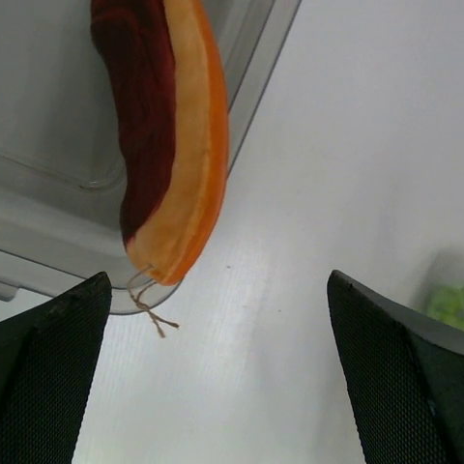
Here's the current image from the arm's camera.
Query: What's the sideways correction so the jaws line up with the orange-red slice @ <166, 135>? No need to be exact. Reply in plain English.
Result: Just about 29 millimeters to the left.
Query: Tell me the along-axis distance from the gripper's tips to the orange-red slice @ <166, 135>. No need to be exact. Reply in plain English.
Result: 105 millimeters.
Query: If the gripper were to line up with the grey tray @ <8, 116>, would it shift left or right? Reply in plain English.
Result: Confirmed: left.
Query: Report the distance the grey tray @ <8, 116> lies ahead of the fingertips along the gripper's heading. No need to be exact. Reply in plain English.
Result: Approx. 168 millimeters.
